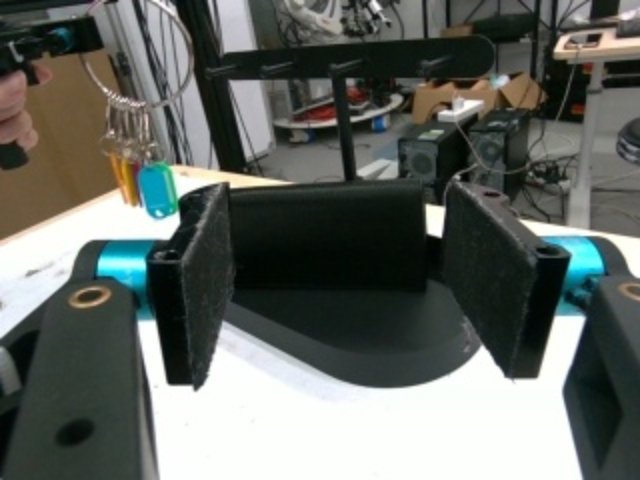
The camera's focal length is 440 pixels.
[request] Estimate the distance between the camera and the blue tag near <157, 189>. I need it in inches.
[reply] 14.8 inches
[request] Depth order question: does the spot at <575, 207> come after the spot at <121, 145> going away from the camera? (yes/no)
[reply] Yes
[request] The blue tag near <157, 189> from the spot at <575, 207>, distance (inches)?
[reply] 62.5 inches
[request] Could you estimate how far the spot at <537, 433> is from the camera (inches)?
[reply] 9.5 inches
[request] Depth of the spot at <329, 49> from the viewer (inches)?
[reply] 12.9 inches
[request] Now find how far the spot at <233, 411> is from the spot at <537, 433>. I need it in inches.
[reply] 7.2 inches
[request] Quick one: depth of the spot at <567, 289> (inches)?
[reply] 3.2 inches
[request] What's the distance from my viewpoint to the spot at <233, 411> (inches)?
[reply] 11.2 inches
